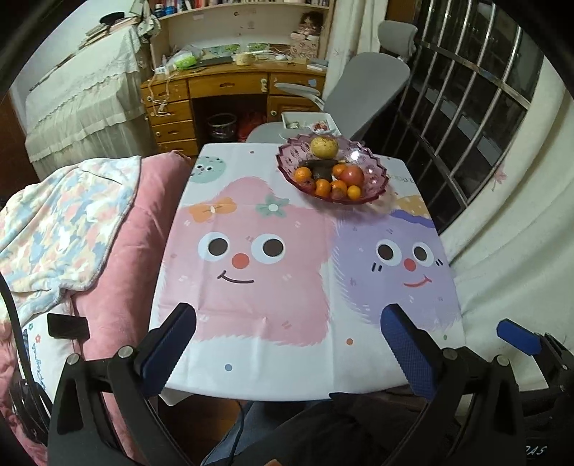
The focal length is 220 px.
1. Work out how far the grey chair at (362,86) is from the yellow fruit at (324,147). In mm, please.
458 mm
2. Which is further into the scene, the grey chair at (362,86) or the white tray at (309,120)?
the white tray
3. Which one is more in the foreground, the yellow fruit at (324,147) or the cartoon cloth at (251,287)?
the cartoon cloth
